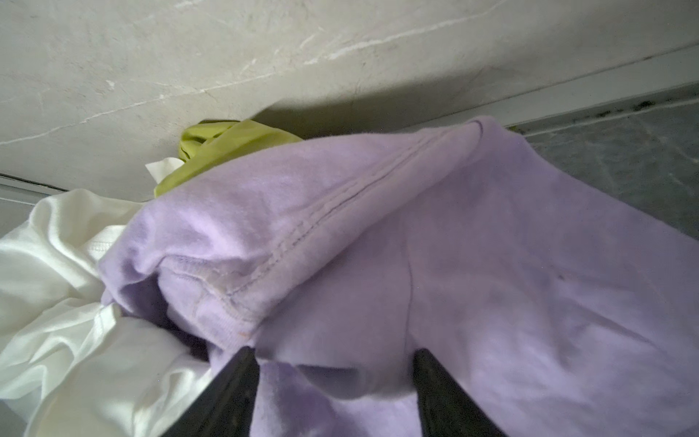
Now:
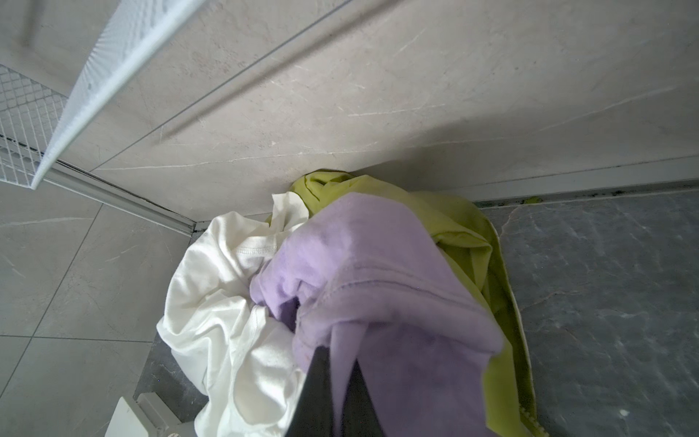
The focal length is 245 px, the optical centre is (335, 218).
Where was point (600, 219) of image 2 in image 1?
[616, 153]
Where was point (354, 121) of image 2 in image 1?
[193, 19]
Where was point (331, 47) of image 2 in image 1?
out of view
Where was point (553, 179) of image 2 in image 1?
[540, 96]
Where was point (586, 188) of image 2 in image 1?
[592, 103]
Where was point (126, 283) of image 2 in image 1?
hidden
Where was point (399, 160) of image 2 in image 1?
[304, 90]
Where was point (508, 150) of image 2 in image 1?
[466, 49]
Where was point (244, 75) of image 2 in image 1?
out of view
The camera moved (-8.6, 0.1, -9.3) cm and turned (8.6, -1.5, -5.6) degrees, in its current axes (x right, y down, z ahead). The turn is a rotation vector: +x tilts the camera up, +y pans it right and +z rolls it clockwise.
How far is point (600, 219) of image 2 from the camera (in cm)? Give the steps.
Same point in image 1: (616, 153)
Lens distortion: small
With the camera's turn undone = (616, 153) rotated by (-8.6, 1.5, 5.6) degrees = (629, 218)
Disparity in x = 629 - 600 = 29 px
Pixels from centre = 629 - 335 = 294 px
Depth = (focal length × move right - pixels from centre × move ahead) / disparity = (245 × (-8.6) - 294 × (-9.3)) / 29 = (-2107 - (-2734.2)) / 29 = 627.2 / 29 = 21.6 cm
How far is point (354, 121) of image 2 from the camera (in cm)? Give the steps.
Same point in image 1: (193, 19)
Lens distortion: small, but non-square pixels can throw off triangulation
Depth by eye ≈ 24.9 cm
